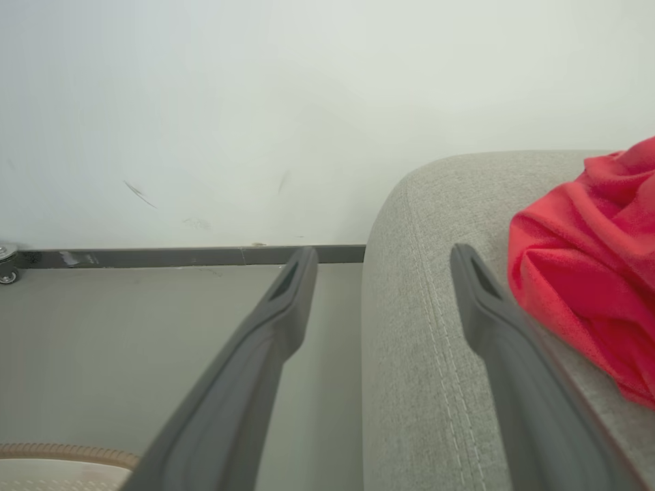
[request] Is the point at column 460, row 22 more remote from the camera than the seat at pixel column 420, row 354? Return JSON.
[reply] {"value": true}
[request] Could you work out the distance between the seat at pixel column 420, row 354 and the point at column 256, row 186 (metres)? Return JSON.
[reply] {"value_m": 0.541}
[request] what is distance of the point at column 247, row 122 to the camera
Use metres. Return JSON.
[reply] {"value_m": 0.600}
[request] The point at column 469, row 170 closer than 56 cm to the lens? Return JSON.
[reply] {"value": true}
